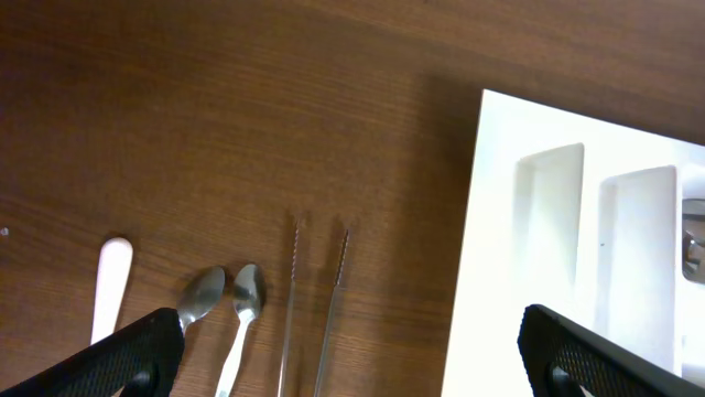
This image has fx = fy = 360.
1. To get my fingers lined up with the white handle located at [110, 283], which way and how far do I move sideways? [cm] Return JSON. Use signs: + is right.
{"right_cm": -18.3}
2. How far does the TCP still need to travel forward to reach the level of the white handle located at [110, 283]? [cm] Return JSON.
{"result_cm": 14.0}
